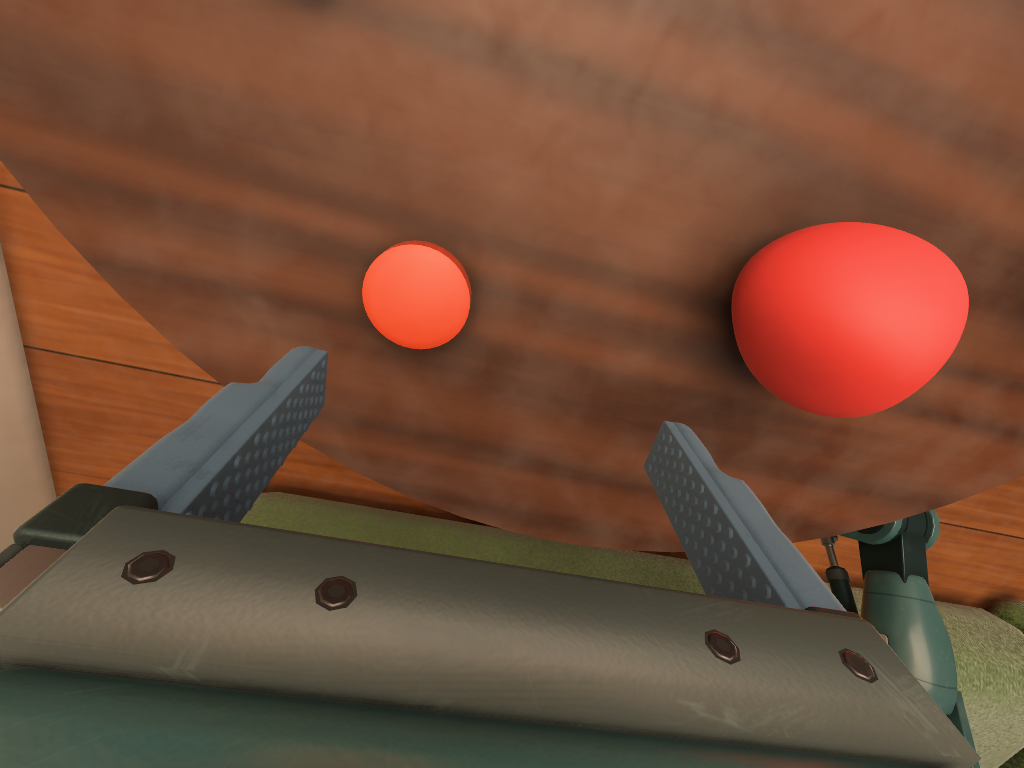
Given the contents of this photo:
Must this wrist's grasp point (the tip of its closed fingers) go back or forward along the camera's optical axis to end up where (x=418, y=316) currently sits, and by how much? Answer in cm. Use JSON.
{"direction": "forward", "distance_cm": 10.4}

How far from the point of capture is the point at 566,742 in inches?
1.80

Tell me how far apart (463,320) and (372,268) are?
0.056 m

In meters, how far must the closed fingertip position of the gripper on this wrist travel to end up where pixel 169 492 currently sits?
0.093

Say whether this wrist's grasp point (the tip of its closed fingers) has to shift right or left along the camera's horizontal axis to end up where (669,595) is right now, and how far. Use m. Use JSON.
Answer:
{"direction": "right", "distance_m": 0.028}

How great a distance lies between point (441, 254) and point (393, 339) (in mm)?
57

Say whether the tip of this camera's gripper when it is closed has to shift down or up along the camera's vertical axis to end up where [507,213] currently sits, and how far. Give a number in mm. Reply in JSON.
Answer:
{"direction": "up", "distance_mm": 104}

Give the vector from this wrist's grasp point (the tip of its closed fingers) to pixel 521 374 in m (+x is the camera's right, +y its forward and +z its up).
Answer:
(0.011, 0.146, 0.016)

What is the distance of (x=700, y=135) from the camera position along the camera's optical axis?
23.8 centimetres

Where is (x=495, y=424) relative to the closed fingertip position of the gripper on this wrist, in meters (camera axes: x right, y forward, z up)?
(-0.007, 0.162, -0.018)

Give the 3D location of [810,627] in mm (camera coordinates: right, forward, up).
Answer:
(44, 68, -36)

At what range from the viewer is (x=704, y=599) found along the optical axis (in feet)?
0.222

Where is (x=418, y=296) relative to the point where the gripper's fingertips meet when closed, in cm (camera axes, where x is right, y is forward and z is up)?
(-4.7, 9.9, 5.8)

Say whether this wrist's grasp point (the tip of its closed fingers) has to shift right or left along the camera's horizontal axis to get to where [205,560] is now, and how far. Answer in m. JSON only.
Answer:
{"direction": "left", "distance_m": 0.031}

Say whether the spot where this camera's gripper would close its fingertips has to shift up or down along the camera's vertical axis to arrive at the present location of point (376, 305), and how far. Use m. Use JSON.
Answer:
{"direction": "up", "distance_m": 0.053}

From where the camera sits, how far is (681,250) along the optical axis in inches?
10.42

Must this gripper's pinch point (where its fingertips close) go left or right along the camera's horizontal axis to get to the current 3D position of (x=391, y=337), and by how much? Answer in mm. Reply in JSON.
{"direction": "left", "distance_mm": 65}

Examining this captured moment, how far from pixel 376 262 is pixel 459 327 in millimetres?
57

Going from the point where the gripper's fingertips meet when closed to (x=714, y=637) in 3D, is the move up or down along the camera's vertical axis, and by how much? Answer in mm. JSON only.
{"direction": "down", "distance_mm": 25}

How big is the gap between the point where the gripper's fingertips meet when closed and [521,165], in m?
0.155
